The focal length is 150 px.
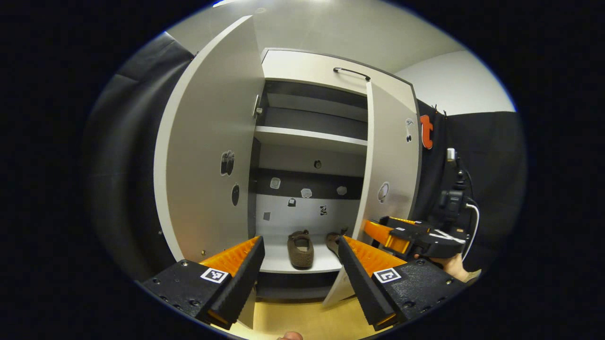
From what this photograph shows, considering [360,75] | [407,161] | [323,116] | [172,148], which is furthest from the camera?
[323,116]

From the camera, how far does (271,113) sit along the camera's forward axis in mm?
587

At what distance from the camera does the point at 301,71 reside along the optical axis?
33.1 centimetres

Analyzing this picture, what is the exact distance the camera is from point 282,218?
0.642 meters

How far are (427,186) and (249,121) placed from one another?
1.198 meters

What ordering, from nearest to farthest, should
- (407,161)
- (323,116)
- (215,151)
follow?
(215,151), (407,161), (323,116)

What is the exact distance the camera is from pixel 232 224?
0.822 feet

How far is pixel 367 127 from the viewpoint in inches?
25.52

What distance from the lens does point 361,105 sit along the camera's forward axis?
0.435 meters

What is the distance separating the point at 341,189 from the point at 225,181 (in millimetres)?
544

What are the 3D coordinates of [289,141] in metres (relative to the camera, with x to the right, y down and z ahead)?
(-0.039, -0.114, 0.481)

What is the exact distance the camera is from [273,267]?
392mm

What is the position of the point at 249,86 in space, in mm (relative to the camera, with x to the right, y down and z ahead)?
(-101, -188, 235)

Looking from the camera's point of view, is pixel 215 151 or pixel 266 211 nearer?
pixel 215 151

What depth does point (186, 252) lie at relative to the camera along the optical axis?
0.095 meters

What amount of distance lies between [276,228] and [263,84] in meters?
0.637

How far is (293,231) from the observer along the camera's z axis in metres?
0.653

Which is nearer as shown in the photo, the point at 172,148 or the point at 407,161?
the point at 172,148

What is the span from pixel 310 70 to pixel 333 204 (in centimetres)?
60.9

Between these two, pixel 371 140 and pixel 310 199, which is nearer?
pixel 371 140

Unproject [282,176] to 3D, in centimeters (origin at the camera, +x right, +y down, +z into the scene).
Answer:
(-8.1, 1.7, 62.9)

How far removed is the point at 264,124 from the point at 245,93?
0.363 m

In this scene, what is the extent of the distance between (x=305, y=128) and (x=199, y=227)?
1.882ft
